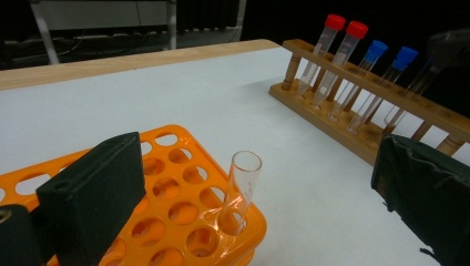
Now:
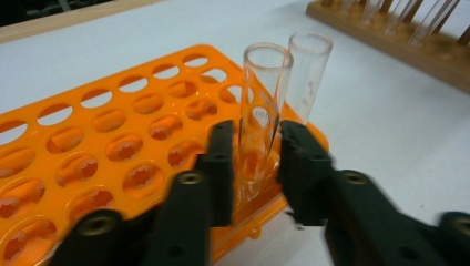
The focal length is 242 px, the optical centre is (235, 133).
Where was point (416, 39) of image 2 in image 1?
[352, 126]
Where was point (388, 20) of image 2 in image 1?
[332, 108]
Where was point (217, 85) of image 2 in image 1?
[182, 165]
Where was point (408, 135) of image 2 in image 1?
[340, 212]
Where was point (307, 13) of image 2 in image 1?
[270, 93]
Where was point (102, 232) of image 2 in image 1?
on the gripper
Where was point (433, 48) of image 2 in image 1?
[365, 136]
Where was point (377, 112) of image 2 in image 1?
[317, 189]
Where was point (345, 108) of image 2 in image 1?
[292, 183]
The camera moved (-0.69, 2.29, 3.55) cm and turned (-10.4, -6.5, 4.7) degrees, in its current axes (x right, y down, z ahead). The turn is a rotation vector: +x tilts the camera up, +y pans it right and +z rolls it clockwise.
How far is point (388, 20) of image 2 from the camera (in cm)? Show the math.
Same point in image 1: (332, 108)
Lens distortion: small
Without the rotation = (332, 108) rotated by (10.4, 6.5, -4.7) degrees = (366, 50)
Parallax in y = 50 - 20 = 30 px
Pixels from centre = 50 - 133 = -83 px
Depth = (focal length · move down - pixels from centre · move ahead) / parallax = (242 · 2.29 - (-83) · 3.55) / 30 = (554.18 - (-294.65)) / 30 = 848.83 / 30 = 28.3 cm
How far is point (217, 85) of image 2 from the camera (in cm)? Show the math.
Same point in image 1: (182, 165)
Lens distortion: small
Without the rotation = (182, 165) rotated by (10.4, 6.5, -4.7) degrees = (211, 124)
Parallax in y = 124 - 85 = 39 px
Pixels from centre = 124 - 133 = -9 px
Depth = (focal length · move down - pixels from centre · move ahead) / parallax = (242 · 2.29 - (-9) · 3.55) / 39 = (554.18 - (-31.95)) / 39 = 586.13 / 39 = 15.0 cm
